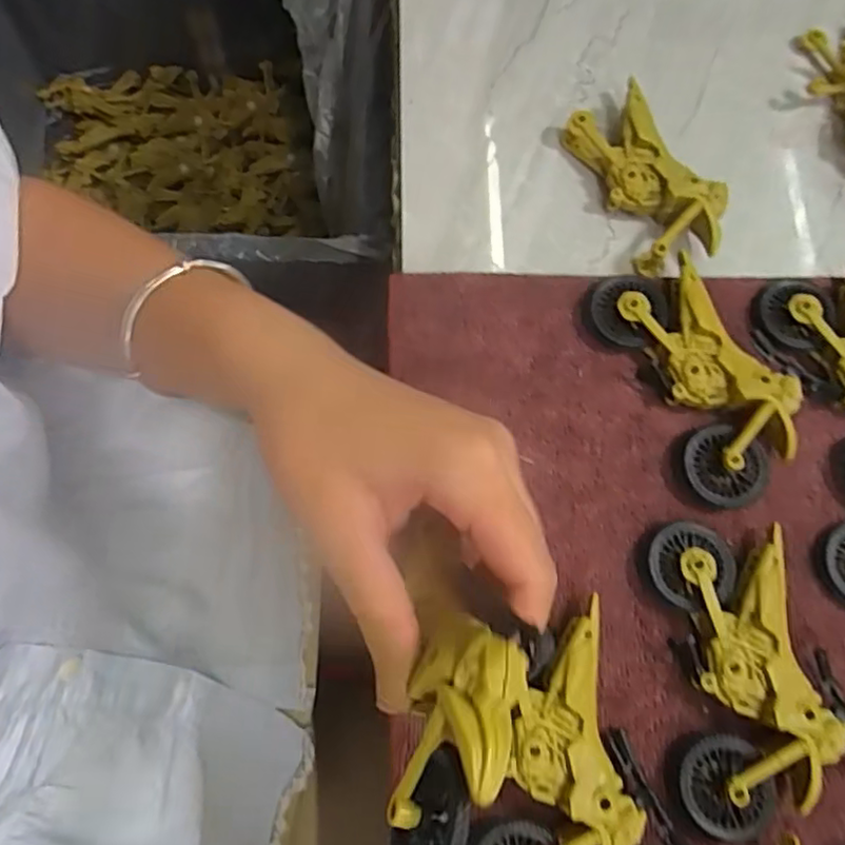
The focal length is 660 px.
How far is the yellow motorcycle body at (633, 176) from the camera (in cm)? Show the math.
Edges: (625, 95), (716, 251)
True size: about 9.2 cm
Apparent size = sqrt((716 - 625)^2 + (251 - 95)^2) = 181 px
Distance = focal length * true size / apparent size = 660 * 9.2 / 181 = 33.5 cm
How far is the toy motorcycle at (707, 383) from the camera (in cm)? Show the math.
Edges: (612, 277), (751, 503)
True size: about 12.1 cm
Apparent size = sqrt((751 - 612)^2 + (503 - 277)^2) = 265 px
Distance = focal length * true size / apparent size = 660 * 12.1 / 265 = 30.1 cm
